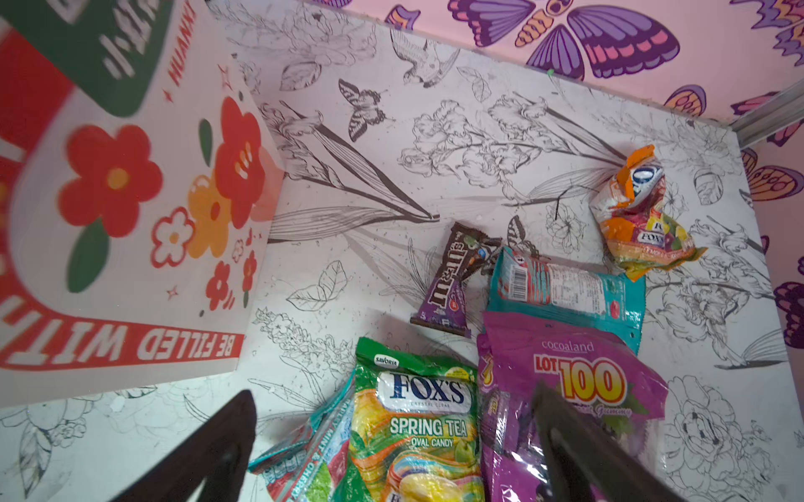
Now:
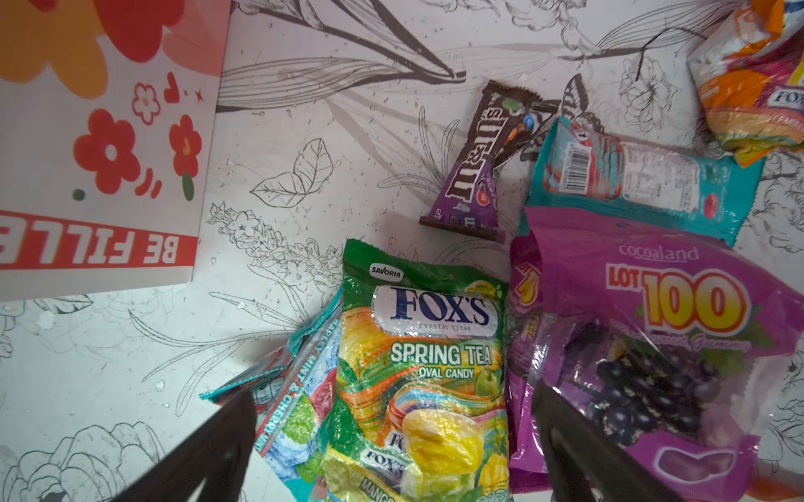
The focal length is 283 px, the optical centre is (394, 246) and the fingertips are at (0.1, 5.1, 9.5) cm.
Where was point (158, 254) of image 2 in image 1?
[223, 349]
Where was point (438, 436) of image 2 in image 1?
[427, 497]
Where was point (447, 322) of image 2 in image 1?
[432, 400]
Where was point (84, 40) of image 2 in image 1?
[223, 227]
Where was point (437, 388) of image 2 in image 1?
[425, 455]
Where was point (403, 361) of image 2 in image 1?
[399, 433]
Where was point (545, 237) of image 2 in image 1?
[494, 335]
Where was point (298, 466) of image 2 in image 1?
out of view
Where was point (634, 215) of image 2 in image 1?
[561, 316]
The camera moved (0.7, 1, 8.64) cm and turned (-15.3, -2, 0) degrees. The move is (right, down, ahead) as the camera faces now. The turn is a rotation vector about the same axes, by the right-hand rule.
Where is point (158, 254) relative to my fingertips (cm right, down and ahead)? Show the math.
Match in image 1: (223, 349)
Lens distortion: small
With the camera's turn undone = (223, 349) rotated by (15.3, 2, 0) degrees = (245, 268)
Parallax in x = 245 − 158 = 87 px
Pixels from centre = 245 − 394 = -149 px
Depth = (focal length × move right − pixels from centre × move ahead) ÷ parallax = (283 × 0.7 − (-149) × 8.64) ÷ 87 = (198.1 − (-1287.36)) ÷ 87 = 1485.46 ÷ 87 = 17.1 cm
Right of the camera = (x − centre x) × depth ÷ focal length = (158 − 394) × 17.1 ÷ 283 = -14.3 cm
Down from the camera = (y − centre y) × depth ÷ focal length = (254 − 246) × 17.1 ÷ 283 = 0.5 cm
Offset = (right, down, depth) − fingertips = (-14.3, 0.5, 17.1) − (0.1, 5.1, 9.5) = (-14.4, -4.6, 7.6) cm
Is that point where the fingertips would close? no
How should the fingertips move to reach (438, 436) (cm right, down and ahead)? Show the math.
Match in image 1: (427, 497)
Lens distortion: small, but non-square pixels can throw off triangulation
Depth ≈ 17.5 cm
Right of the camera ≈ 2.7 cm
Down from the camera ≈ 11.0 cm
Offset = (right, down, depth) − fingertips = (2.7, 11.0, 17.5) − (0.1, 5.1, 9.5) = (2.6, 5.9, 8.0) cm
Is that point where the fingertips would close? no
